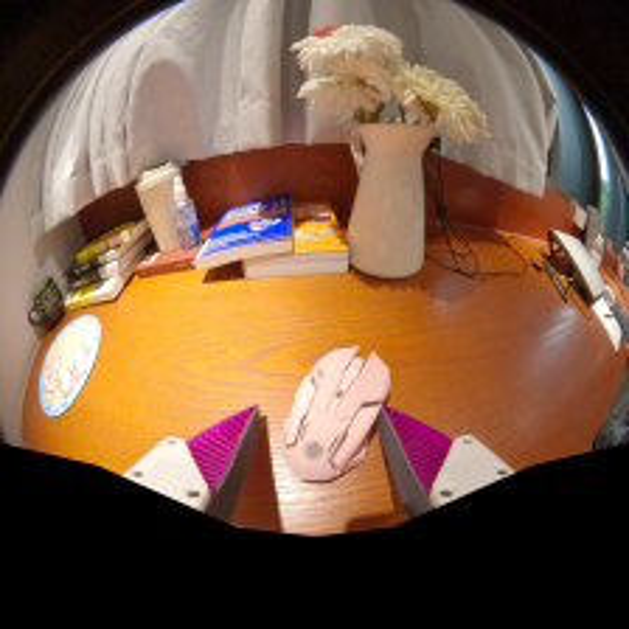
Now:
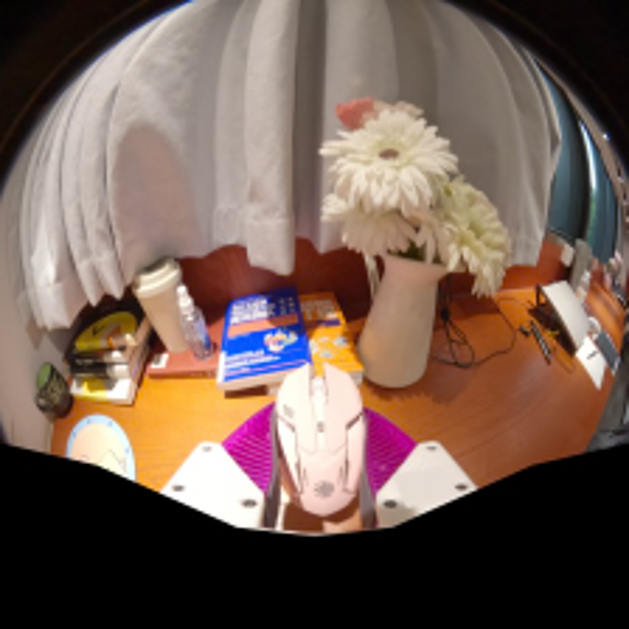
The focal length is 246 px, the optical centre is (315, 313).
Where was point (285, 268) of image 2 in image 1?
[267, 141]
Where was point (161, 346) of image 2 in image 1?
[155, 247]
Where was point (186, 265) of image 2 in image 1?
[188, 173]
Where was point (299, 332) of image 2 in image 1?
[284, 217]
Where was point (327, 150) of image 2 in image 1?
[296, 45]
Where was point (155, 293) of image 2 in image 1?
[154, 184]
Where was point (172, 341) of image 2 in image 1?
[165, 238]
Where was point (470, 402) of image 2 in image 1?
[476, 307]
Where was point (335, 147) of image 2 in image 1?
[303, 42]
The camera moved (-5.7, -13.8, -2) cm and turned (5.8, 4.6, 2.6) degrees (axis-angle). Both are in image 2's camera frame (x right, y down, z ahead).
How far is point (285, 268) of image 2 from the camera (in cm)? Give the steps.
In image 1: (267, 141)
Lens distortion: too large to triangulate
Estimated depth ~ 29.2 cm
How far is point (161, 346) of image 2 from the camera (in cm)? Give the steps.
In image 1: (155, 247)
Lens distortion: too large to triangulate
Estimated depth ~ 40.7 cm
